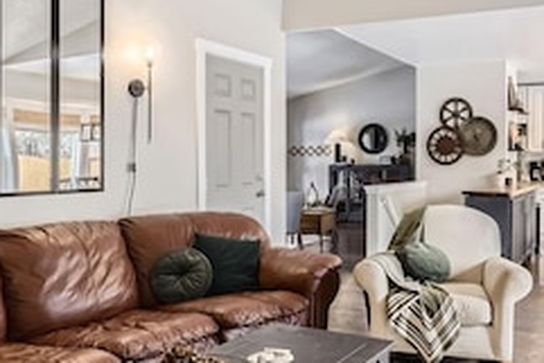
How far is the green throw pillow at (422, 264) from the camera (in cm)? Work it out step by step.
Endpoints: (395, 250), (450, 274)
Physical size ≈ 36.7 cm
Size in the image = sqrt((450 - 395)^2 + (274 - 250)^2) = 60 px
Focal length ≈ 590 px
Distance = focal length * physical size / size in the image = 590 * 36.7 / 60 = 360.9 cm
